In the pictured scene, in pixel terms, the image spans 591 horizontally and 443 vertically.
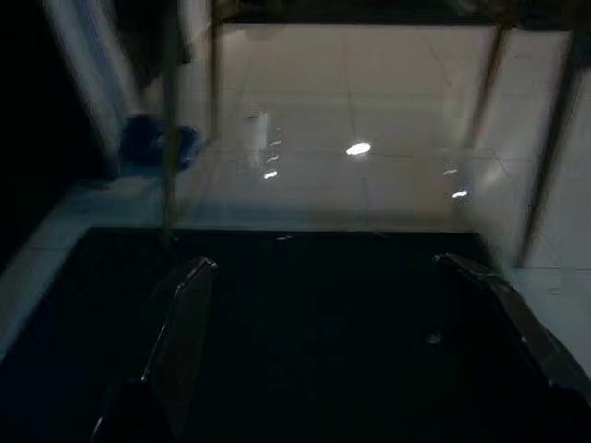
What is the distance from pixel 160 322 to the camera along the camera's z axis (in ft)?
0.26

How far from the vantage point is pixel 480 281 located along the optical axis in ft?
0.29

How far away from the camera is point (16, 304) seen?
1.02m

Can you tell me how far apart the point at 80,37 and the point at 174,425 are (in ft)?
4.68

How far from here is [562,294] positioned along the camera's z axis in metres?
1.04

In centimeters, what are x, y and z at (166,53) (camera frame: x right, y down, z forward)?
(-30.3, -37.2, 85.5)

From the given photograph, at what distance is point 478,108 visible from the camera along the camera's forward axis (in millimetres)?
1415

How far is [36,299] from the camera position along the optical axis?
103.2cm

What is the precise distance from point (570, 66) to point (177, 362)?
3.387 feet

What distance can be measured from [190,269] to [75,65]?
1.34m

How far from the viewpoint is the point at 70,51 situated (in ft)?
3.71

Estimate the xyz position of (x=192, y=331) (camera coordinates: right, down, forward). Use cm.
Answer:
(-2.5, 2.6, 8.6)

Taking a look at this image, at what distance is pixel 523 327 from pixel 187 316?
7.0cm

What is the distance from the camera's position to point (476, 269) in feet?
0.31

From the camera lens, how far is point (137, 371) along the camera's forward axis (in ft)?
0.22

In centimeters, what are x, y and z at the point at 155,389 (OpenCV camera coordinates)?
(-2.6, 3.0, 6.7)

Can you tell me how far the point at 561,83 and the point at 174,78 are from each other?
34.96 inches
